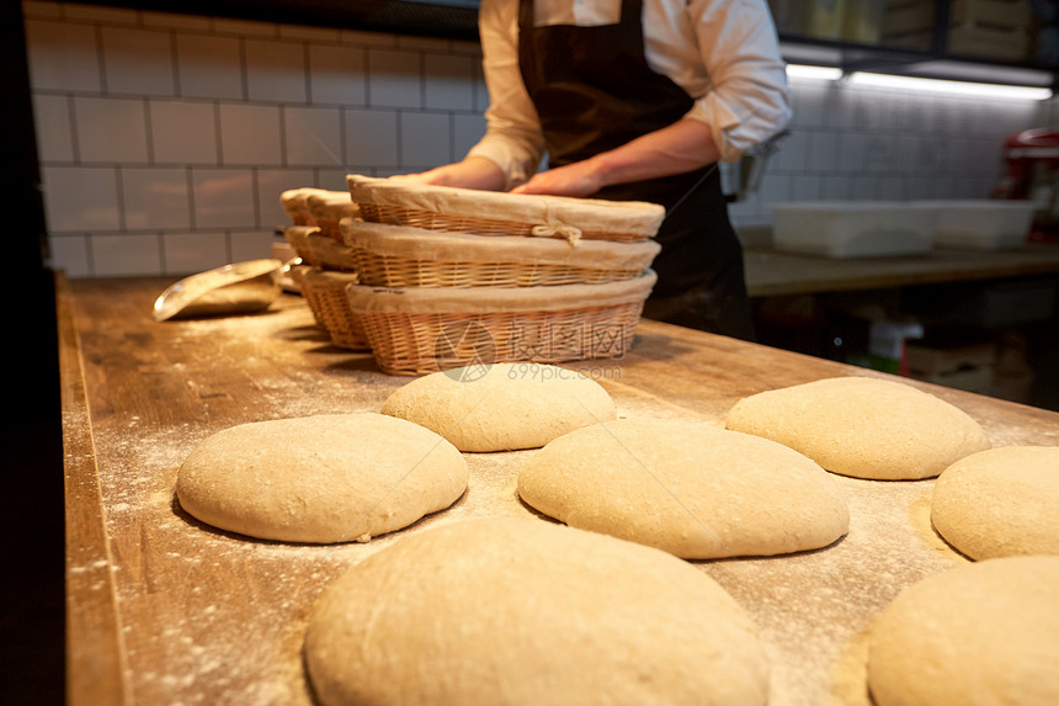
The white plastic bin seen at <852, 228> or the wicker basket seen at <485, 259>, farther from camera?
That would be the white plastic bin.

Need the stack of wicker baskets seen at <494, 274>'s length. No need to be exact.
It's about 31 cm long.

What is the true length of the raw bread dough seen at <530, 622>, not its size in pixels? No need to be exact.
It's about 26 cm long.

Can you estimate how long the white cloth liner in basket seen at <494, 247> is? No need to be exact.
around 32 cm

